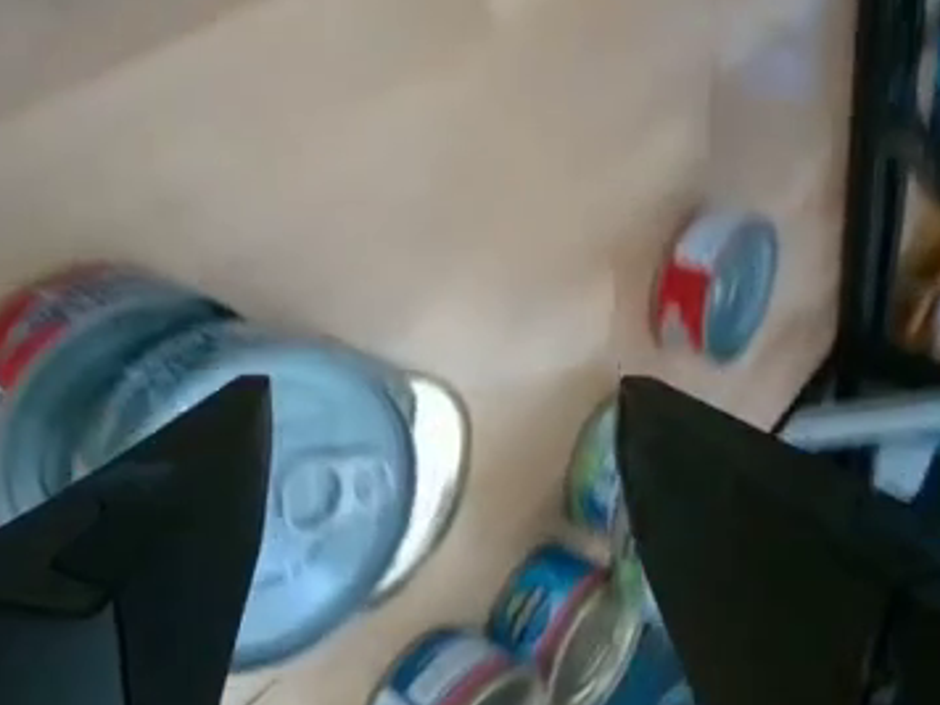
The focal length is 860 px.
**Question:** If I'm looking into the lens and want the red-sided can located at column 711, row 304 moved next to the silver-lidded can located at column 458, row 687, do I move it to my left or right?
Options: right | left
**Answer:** right

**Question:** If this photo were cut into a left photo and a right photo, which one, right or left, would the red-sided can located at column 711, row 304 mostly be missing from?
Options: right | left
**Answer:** left

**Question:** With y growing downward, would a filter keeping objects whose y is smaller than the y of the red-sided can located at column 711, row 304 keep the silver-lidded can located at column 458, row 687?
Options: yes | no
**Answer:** no

